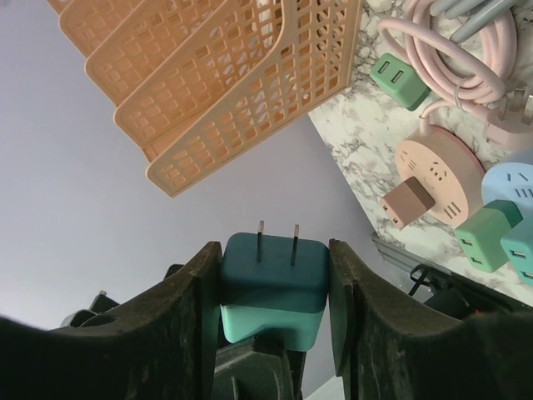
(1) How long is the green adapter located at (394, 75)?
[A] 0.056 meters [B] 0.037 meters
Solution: [A]
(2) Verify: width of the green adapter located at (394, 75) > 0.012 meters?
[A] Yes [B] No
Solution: [A]
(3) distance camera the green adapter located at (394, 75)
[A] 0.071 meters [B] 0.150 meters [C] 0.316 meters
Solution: [C]
